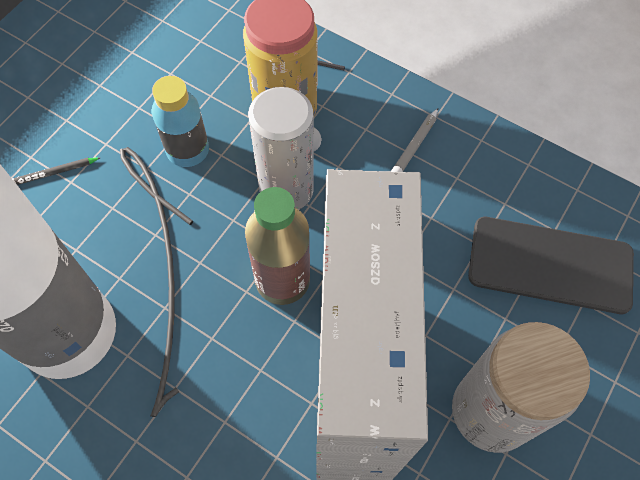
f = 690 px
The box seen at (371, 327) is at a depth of 15.8 inches.
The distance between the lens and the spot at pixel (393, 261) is 16.5 inches.
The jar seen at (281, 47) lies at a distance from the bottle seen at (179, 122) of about 4.6 inches.
